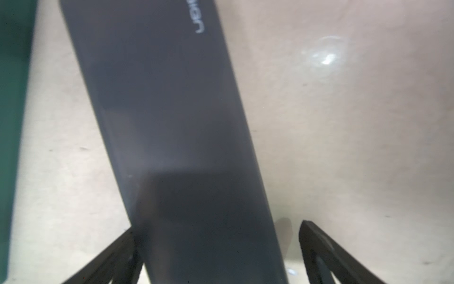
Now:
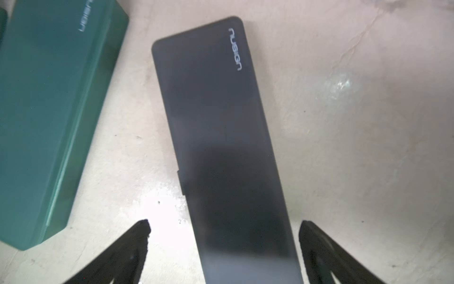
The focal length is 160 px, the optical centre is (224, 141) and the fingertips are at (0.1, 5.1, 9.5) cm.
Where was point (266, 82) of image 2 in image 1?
[249, 50]
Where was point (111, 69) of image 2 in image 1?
[25, 57]
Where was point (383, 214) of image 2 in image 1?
[412, 203]
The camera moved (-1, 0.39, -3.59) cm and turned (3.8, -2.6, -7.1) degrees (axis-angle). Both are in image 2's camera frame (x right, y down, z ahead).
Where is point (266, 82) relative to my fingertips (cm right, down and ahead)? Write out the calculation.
Match in image 1: (249, 50)
Lens distortion: small
Corrected for the turn = (249, 50) rotated by (-3.8, 2.6, 7.1) degrees = (266, 67)
Parallax in y = 67 - 82 = -15 px
Pixels from centre = 67 - 141 = -74 px
Depth = (focal length * move down - pixels from centre * move ahead) / parallax = (160 * 0.39 - (-74) * (-3.59)) / (-15) = (62.4 - 265.66) / (-15) = -203.26 / (-15) = 13.6 cm
Right of the camera: about 3.6 cm
Down from the camera: about -4.7 cm
From the fingertips = (right, down, depth) - fingertips = (3.6, -4.7, 13.6) - (0.1, 5.1, 9.5) = (3.5, -9.8, 4.1) cm
Between the fingers? no
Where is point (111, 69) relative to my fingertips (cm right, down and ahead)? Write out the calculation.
Match in image 1: (25, 57)
Lens distortion: small
Corrected for the turn = (25, 57) rotated by (-3.8, 2.6, 7.1) degrees = (59, 53)
Parallax in x = 59 - 111 = -52 px
Pixels from centre = 59 - 224 = -165 px
Depth = (focal length * move right - pixels from centre * move ahead) / parallax = (160 * (-1) - (-165) * (-3.59)) / (-52) = (-160 - 592.35) / (-52) = -752.35 / (-52) = 14.5 cm
Right of the camera: about -10.3 cm
Down from the camera: about -6.1 cm
From the fingertips = (right, down, depth) - fingertips = (-10.3, -6.1, 14.5) - (0.1, 5.1, 9.5) = (-10.4, -11.2, 5.0) cm
Between the fingers? no
